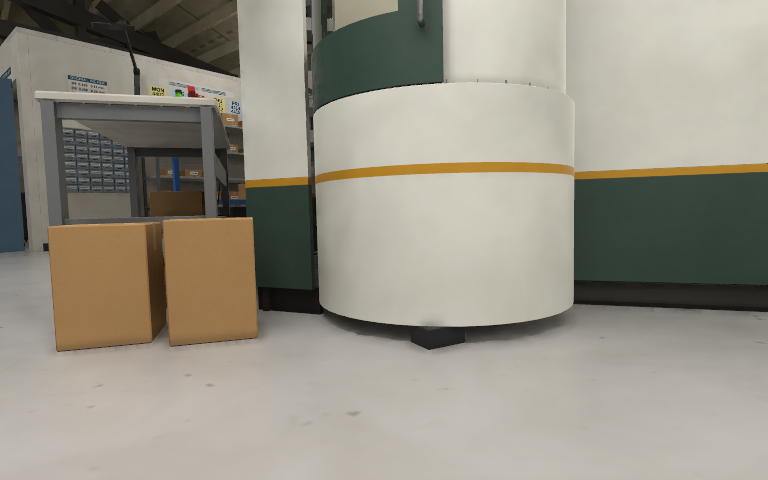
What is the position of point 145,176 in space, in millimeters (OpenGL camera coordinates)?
(-3376, 899, -6365)

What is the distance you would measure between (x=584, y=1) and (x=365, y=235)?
1.29 meters

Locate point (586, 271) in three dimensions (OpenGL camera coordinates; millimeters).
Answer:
(823, -128, -1827)

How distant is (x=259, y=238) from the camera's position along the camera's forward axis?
6.053 ft

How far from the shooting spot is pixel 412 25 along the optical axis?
1312mm

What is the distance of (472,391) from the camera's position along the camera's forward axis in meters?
1.02

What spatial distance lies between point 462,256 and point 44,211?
6.09 m

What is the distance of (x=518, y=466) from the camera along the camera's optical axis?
724 millimetres

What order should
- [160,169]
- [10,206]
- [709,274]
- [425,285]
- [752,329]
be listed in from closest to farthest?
[425,285], [752,329], [709,274], [10,206], [160,169]

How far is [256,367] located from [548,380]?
751mm

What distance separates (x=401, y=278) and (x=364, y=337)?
0.831 ft

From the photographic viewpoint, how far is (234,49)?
25.820ft

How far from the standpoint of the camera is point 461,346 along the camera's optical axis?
1.36 m

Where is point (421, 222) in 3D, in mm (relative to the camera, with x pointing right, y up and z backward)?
(112, 52, -1348)

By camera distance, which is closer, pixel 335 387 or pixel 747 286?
pixel 335 387

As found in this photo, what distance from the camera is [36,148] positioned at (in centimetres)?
544.7

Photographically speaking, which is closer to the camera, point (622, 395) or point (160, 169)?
point (622, 395)

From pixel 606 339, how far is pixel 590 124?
87.0cm

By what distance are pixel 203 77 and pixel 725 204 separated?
7.15 meters

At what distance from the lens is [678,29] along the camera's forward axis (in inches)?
65.64

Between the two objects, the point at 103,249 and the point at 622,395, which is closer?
the point at 622,395

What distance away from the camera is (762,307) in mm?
1688

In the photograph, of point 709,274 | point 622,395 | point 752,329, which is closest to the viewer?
point 622,395
